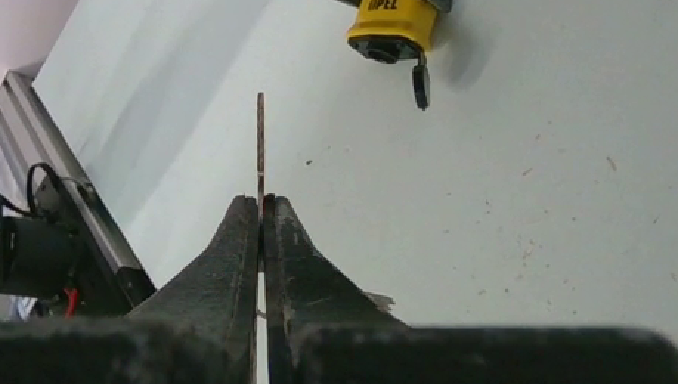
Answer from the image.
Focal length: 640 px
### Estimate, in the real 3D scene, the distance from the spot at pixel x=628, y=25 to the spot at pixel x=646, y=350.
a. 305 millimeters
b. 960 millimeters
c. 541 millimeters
a. 305 millimeters

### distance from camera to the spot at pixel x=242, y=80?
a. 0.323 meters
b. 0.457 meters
b. 0.457 meters

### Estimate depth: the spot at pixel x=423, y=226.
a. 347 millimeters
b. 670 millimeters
a. 347 millimeters

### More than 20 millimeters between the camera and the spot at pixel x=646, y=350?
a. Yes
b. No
a. Yes

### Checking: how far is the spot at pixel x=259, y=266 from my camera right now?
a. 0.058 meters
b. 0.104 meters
b. 0.104 meters

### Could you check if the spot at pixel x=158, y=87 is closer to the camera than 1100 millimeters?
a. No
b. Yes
b. Yes

